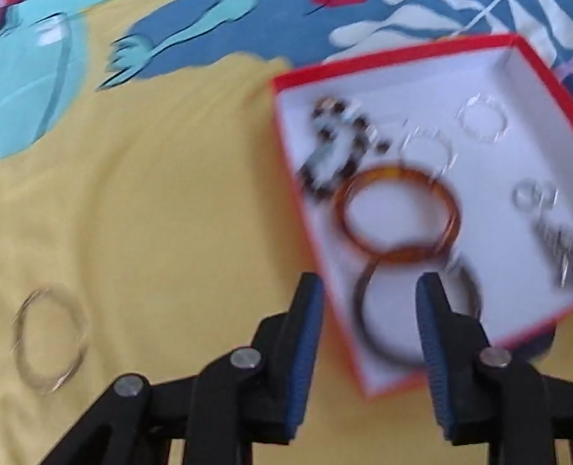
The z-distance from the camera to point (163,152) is 11 in.
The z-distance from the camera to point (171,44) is 13 in.
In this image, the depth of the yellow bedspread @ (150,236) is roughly 10 in.
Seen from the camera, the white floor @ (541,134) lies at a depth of 10 in.
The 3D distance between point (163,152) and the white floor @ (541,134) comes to 11 in.
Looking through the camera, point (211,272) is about 9 in away.
